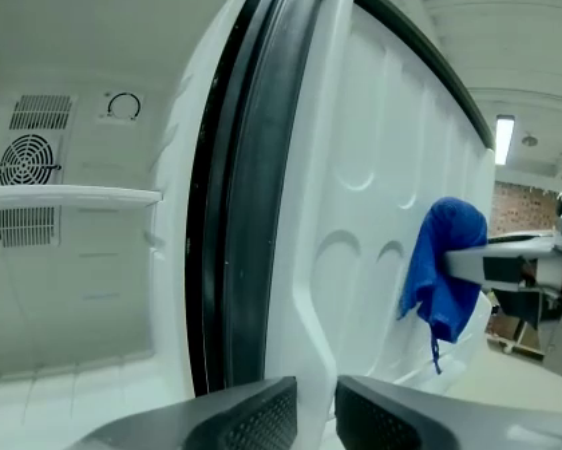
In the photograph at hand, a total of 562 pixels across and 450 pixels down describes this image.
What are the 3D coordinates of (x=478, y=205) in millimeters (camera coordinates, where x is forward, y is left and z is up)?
(236, -304, 50)

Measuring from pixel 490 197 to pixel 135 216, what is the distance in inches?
21.30

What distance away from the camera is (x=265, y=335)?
109 millimetres

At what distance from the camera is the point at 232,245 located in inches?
3.96

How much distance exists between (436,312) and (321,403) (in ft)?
0.410

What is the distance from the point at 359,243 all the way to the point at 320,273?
1.54 inches

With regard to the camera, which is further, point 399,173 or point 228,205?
point 399,173

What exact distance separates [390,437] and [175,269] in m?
0.152

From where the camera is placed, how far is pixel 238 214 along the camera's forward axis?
9.9 centimetres

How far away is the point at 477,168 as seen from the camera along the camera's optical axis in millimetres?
230

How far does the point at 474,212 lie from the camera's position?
0.421 feet

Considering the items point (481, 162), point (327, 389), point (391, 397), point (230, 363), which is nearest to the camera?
point (391, 397)

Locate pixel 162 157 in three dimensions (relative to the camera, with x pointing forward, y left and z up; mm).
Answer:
(161, 97, 58)

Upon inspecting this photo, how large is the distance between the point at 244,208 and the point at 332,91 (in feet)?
0.255

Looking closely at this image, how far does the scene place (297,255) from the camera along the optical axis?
0.330 ft

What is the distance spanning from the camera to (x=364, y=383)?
74mm

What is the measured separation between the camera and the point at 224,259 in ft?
0.332

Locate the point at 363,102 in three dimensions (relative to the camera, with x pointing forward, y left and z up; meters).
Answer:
(0.137, -0.056, 0.093)

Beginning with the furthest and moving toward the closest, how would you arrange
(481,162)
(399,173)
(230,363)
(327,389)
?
(481,162)
(399,173)
(230,363)
(327,389)

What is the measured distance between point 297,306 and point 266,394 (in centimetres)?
4.7

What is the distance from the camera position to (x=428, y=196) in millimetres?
177

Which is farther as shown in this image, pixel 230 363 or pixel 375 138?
pixel 375 138

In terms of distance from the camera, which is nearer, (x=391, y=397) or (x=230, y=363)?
(x=391, y=397)
